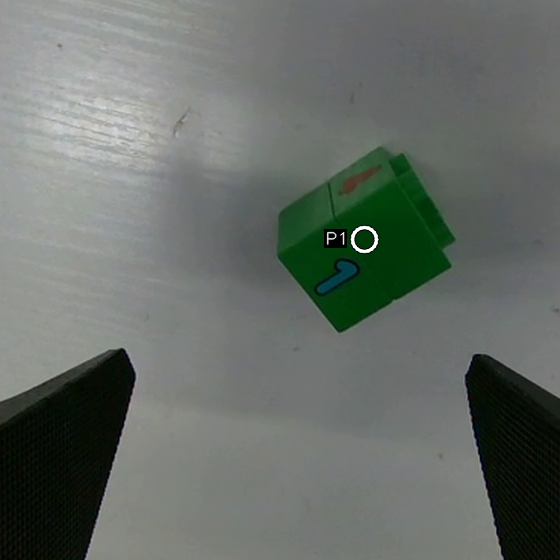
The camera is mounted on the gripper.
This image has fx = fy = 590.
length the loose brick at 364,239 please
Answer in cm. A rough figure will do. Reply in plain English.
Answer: The estimated length of the loose brick at 364,239 is 4 cm.
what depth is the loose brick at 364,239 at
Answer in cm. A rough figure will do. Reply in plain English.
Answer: The distance from the camera to the loose brick at 364,239 is 16 cm.
